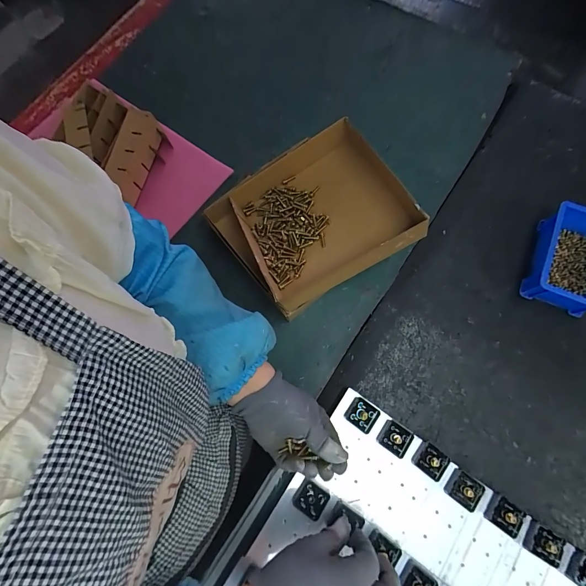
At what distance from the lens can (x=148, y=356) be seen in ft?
0.693

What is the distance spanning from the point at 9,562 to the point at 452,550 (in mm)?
446

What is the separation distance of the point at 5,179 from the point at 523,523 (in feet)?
1.949

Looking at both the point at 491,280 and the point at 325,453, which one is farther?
the point at 491,280

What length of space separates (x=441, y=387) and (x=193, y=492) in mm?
350

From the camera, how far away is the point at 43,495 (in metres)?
0.154

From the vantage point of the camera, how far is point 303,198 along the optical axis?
0.506 metres

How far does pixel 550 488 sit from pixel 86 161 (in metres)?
0.644

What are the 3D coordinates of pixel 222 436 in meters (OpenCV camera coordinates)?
(-0.080, 0.162, 0.357)

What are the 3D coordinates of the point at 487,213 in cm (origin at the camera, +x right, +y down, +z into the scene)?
(32.4, -13.3, 52.5)

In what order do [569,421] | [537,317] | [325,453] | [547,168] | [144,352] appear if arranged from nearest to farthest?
[144,352] < [325,453] < [569,421] < [537,317] < [547,168]

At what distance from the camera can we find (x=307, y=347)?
477 mm

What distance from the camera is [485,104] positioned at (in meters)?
0.606

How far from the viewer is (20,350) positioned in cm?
15.3

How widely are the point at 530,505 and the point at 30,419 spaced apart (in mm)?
558

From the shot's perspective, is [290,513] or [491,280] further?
[491,280]

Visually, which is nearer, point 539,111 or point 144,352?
point 144,352

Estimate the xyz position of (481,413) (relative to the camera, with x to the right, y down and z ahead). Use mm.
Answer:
(268, 171, 449)

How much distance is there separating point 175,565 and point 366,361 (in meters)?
0.324

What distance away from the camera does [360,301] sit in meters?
0.498

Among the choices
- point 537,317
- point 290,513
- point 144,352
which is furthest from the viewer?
point 537,317

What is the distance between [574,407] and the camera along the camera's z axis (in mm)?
448

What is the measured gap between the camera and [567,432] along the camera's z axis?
0.437m
